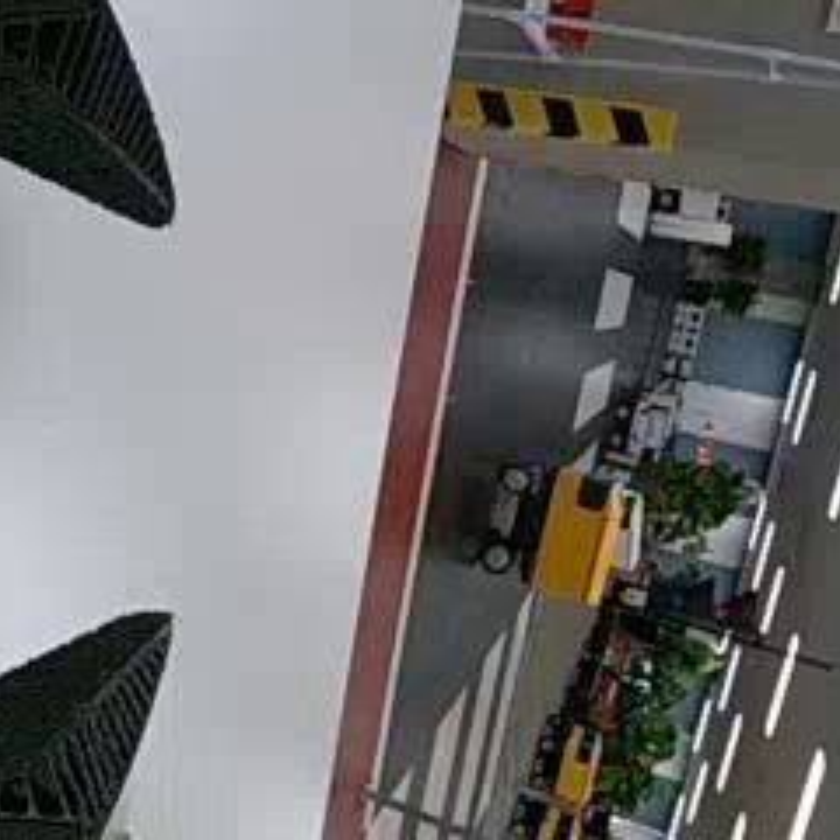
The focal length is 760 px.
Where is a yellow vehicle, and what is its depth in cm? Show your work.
Pixel: (561, 533)
Edge pixels: (543, 589), (571, 470)
Span in pixels = √((571 − 543)² + (589 − 470)²) = 122 px
Real span ≈ 71.6 cm
Distance from the camera = focal length × real span ÷ span in pixels = 760 × 71.6 ÷ 122 = 446.0 cm
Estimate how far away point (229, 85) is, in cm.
32.7
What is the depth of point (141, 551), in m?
0.349
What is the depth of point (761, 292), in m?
13.926
